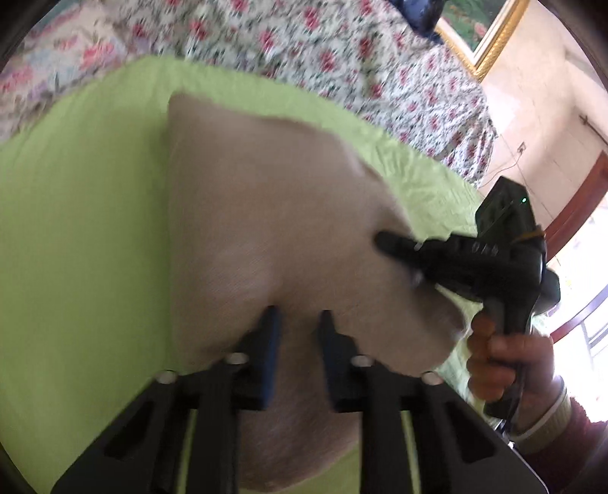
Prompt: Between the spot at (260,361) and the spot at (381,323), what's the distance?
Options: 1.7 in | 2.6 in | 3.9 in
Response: 3.9 in

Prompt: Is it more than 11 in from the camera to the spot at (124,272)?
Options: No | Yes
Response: No

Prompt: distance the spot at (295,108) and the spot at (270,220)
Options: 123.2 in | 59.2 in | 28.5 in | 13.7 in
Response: 13.7 in

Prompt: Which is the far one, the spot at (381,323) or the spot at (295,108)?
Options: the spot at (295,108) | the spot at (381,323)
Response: the spot at (295,108)

